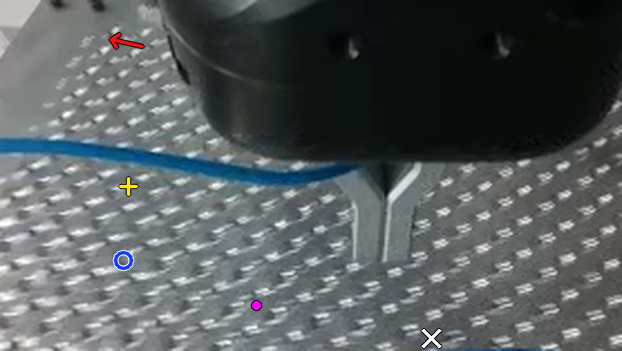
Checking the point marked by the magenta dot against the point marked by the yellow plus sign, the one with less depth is the point marked by the magenta dot.
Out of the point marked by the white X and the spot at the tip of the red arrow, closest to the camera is the point marked by the white X.
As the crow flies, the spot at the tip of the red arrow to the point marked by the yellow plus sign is 13.0 centimeters.
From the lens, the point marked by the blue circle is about 33.6 centimeters away.
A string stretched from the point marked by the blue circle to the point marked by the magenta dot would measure 7.3 centimeters.
